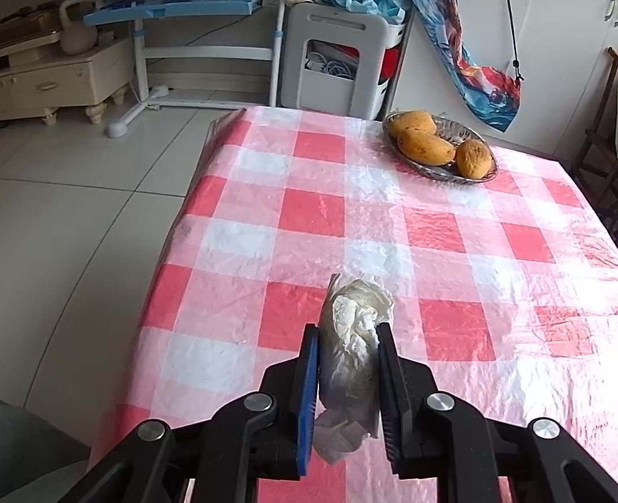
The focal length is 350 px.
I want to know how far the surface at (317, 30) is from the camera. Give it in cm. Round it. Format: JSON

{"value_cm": 104}

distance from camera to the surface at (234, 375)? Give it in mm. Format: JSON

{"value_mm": 203}

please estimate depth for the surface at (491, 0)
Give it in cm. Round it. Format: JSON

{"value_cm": 87}

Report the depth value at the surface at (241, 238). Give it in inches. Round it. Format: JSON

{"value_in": 11}

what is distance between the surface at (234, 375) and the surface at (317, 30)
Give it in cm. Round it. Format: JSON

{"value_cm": 118}

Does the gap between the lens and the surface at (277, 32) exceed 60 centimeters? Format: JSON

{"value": true}

